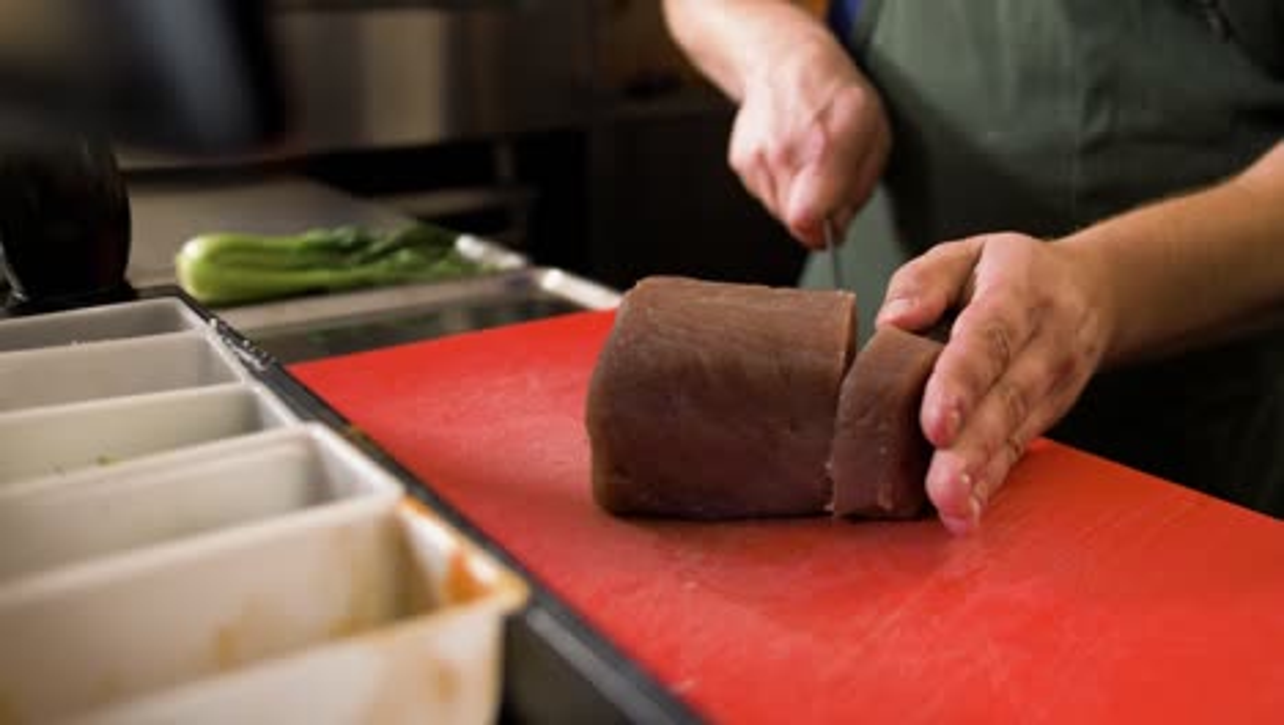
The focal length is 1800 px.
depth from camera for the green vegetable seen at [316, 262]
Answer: ~150.6 centimeters
